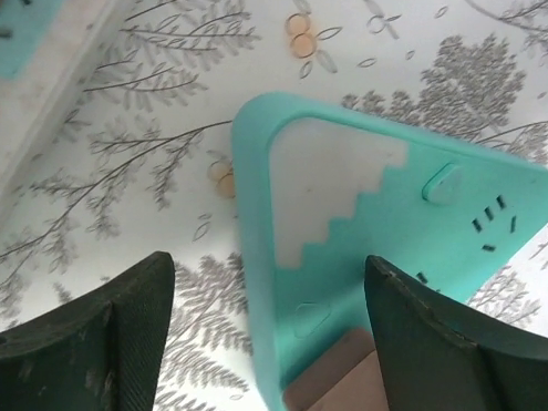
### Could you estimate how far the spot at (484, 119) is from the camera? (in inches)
Estimated at 7.7in.

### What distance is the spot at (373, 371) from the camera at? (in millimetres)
Depth: 142mm.

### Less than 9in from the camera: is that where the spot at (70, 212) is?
Yes.

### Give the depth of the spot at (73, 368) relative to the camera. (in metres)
Its depth is about 0.075m.

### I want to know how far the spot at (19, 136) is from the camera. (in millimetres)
I'd estimate 125mm.

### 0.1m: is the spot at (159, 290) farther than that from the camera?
Yes.

